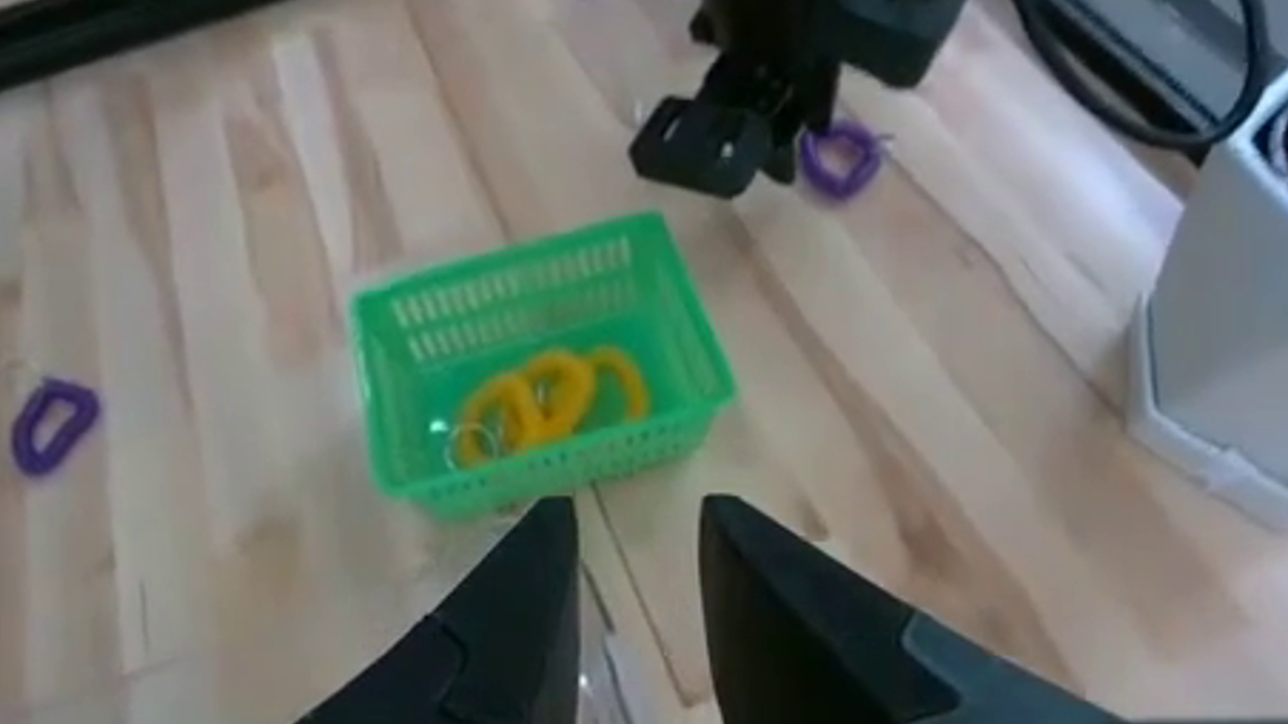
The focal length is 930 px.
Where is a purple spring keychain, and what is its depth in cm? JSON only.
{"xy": [847, 135], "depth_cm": 52.6}
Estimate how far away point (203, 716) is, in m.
0.39
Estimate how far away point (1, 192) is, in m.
0.59
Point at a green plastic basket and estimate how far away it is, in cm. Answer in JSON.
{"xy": [588, 289], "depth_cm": 46.0}
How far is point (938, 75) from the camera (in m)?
0.55
